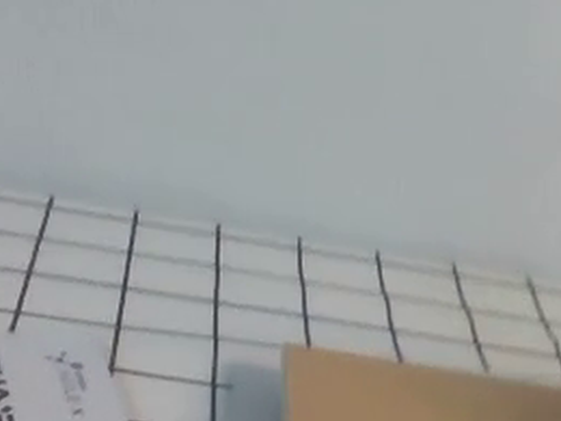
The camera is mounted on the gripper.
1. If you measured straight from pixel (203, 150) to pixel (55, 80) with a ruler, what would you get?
9.0 cm.
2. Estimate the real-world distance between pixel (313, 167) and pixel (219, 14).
10.5 cm.
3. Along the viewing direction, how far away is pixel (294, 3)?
71.8 cm.
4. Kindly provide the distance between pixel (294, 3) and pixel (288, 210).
12.8 cm.
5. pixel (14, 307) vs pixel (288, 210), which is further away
Pixel (288, 210).
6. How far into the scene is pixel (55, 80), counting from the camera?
74.6 cm.
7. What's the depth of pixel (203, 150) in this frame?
76.1 cm.
